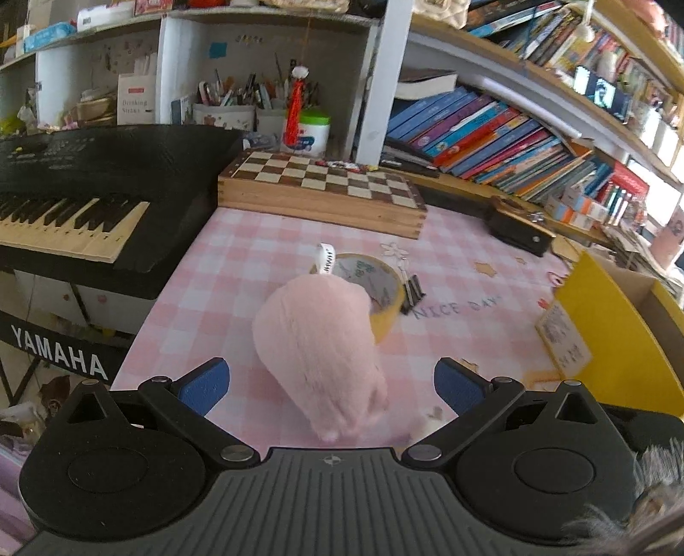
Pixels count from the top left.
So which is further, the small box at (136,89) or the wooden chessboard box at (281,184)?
The small box
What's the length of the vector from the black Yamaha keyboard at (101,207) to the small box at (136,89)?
About 36.3 centimeters
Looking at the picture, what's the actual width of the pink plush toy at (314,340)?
About 6.8 centimeters
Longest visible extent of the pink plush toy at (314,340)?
About 10.0 centimeters
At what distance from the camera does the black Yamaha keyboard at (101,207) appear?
About 34.1 centimeters
